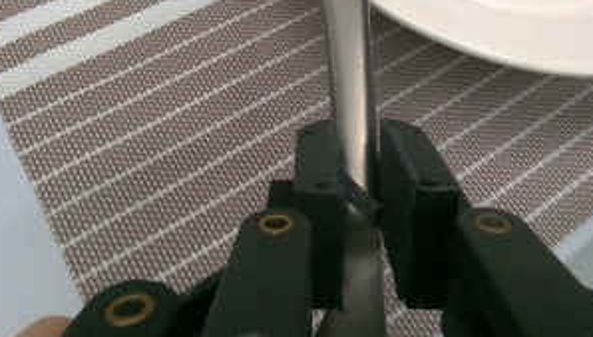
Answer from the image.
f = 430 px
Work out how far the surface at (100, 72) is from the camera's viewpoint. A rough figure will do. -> 17 centimetres
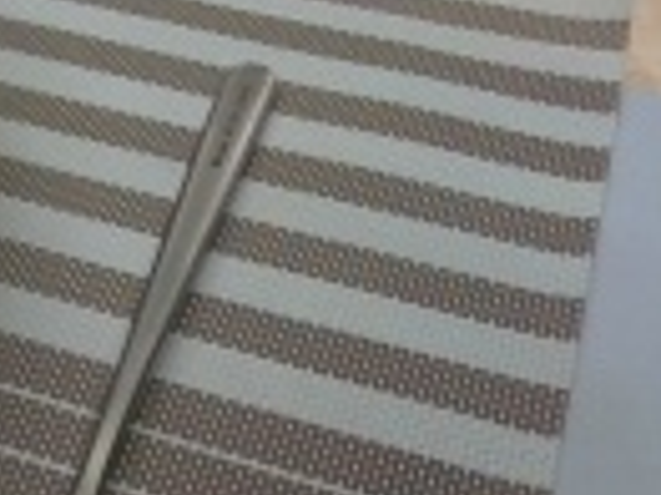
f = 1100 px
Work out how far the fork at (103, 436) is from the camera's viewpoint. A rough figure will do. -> 20 centimetres
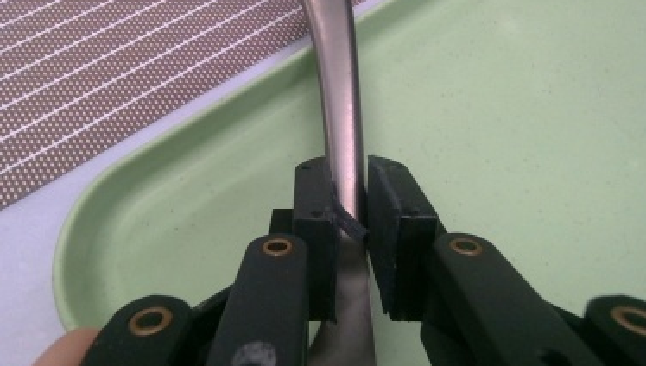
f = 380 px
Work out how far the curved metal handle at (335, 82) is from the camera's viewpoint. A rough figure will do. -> 10 centimetres
